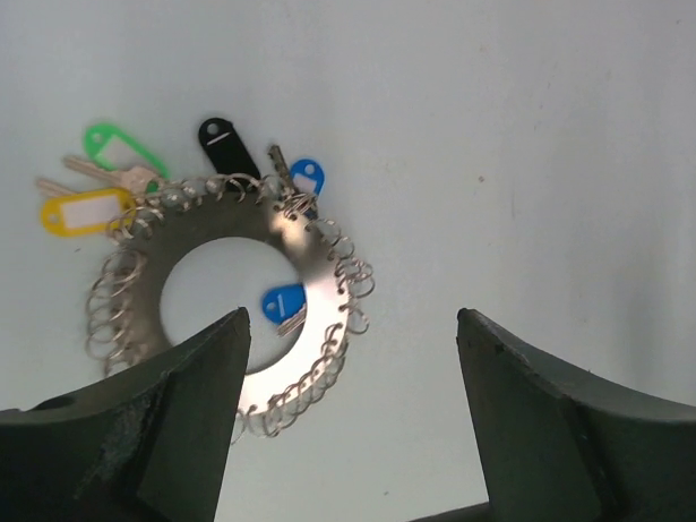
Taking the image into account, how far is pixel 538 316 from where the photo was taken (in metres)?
0.336

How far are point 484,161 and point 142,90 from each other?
22.4cm

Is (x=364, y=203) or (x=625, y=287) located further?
(x=625, y=287)

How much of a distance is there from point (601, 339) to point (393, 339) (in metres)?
0.183

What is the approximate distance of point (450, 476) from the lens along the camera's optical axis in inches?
12.97

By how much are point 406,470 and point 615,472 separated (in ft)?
0.943

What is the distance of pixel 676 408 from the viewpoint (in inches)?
2.83

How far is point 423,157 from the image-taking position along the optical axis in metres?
0.301

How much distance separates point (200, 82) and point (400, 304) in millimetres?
187

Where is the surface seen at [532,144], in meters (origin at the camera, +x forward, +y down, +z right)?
(0.322, -0.086, 0.136)

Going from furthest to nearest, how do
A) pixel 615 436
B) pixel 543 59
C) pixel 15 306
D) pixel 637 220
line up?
pixel 637 220
pixel 543 59
pixel 15 306
pixel 615 436

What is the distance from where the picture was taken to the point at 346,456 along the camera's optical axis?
0.305m

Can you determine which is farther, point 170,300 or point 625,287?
point 625,287

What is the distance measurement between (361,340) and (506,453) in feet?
0.656

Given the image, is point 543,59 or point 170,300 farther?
point 543,59

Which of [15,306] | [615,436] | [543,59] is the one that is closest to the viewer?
[615,436]

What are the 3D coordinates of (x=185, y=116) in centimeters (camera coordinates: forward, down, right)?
(26.0, -8.5, -9.5)

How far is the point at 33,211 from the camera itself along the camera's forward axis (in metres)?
0.244

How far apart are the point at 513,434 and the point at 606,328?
1.020 feet

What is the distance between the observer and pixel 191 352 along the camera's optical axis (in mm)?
105

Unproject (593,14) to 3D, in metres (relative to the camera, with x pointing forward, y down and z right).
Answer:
(0.325, -0.184, 0.183)

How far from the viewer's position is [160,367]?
3.77 inches

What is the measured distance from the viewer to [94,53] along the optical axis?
245 millimetres
